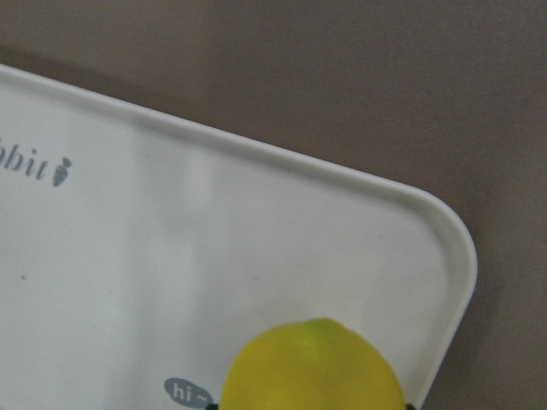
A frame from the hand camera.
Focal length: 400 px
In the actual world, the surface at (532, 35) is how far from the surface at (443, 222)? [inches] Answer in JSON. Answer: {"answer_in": 2.9}
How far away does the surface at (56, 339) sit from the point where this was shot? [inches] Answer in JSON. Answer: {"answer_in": 8.8}
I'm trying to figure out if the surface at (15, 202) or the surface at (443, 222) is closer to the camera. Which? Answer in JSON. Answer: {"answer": "surface at (443, 222)"}
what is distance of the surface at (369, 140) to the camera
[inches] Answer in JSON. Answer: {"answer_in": 6.3}
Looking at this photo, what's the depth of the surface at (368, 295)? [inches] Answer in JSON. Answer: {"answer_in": 6.8}
